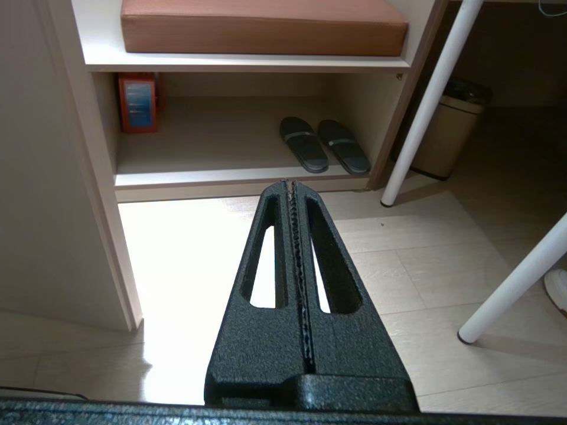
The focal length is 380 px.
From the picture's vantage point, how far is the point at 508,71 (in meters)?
1.75

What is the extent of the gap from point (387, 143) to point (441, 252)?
35.9cm

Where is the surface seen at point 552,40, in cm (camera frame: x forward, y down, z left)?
(168.1, -71.8, -111.7)

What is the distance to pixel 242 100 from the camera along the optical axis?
4.651 feet

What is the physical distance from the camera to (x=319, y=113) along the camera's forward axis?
1428 millimetres

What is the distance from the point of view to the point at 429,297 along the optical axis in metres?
1.02

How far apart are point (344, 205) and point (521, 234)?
0.55 m

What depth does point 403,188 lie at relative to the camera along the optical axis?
1.32 m

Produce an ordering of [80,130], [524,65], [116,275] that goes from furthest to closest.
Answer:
[524,65]
[116,275]
[80,130]

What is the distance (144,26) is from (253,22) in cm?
24.4

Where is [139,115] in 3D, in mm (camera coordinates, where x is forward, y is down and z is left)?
(1160, -304, 453)

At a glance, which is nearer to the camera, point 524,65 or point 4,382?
point 4,382

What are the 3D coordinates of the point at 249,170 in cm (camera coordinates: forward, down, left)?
(117.1, -12.8, 10.7)

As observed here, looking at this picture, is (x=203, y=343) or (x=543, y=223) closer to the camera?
(x=203, y=343)

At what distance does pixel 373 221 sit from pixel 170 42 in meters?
0.75

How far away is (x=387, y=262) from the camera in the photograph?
1084 millimetres

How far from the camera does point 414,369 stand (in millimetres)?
875

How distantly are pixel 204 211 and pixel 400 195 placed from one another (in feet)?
2.12

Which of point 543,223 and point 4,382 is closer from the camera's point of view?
point 4,382

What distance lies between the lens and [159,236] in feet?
3.34

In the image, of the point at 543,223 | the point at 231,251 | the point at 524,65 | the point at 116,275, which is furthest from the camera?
the point at 524,65

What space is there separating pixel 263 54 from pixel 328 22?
172 mm

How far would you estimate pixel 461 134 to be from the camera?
1.28 metres
